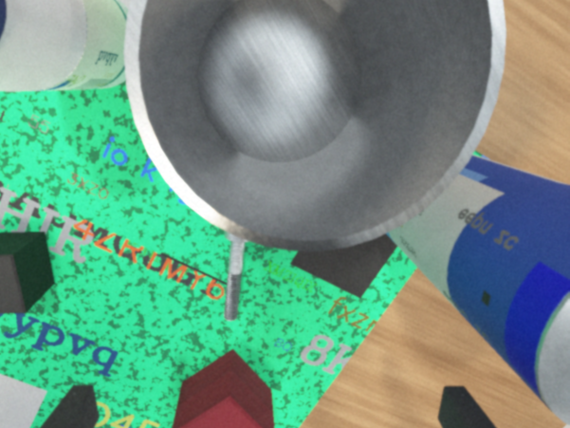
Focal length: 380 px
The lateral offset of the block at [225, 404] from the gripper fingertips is 2.2 cm to the left.
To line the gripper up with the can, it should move 6.0 cm to the right and 4.7 cm up.
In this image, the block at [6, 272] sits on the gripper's left.
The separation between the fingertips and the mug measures 13.3 cm.
